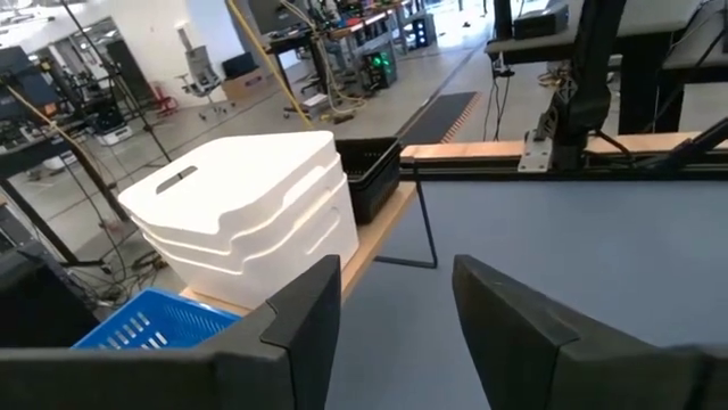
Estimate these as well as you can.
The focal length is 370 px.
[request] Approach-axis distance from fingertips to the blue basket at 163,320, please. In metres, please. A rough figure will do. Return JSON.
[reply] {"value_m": 0.18}
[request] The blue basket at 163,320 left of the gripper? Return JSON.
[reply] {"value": true}
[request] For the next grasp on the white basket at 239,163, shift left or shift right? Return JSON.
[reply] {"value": "left"}
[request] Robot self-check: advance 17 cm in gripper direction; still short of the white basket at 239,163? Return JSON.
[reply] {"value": true}
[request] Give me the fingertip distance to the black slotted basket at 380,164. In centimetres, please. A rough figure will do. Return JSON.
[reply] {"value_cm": 32}
